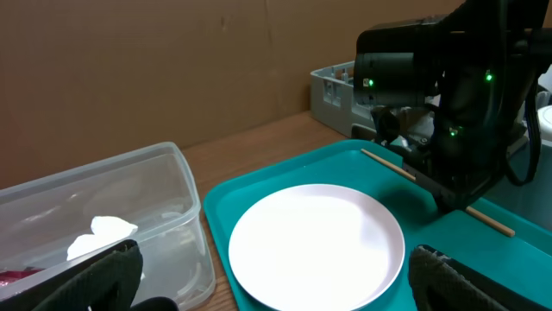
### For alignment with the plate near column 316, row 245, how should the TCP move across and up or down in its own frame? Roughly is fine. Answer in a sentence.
It's 45 millimeters to the right and 156 millimeters down.

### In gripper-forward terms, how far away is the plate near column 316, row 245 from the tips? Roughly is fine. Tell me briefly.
168 millimeters ahead.

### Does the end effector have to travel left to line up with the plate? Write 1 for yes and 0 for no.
0

